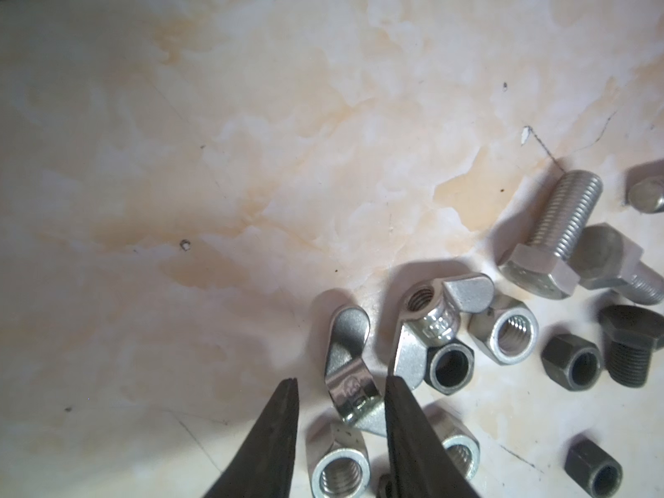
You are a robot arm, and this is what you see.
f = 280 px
Centring the silver nut at (505, 329) horizontally in the photo means moving it to the left.
To reach the horizontal middle of the picture, the black nut at (571, 355) must slide left.
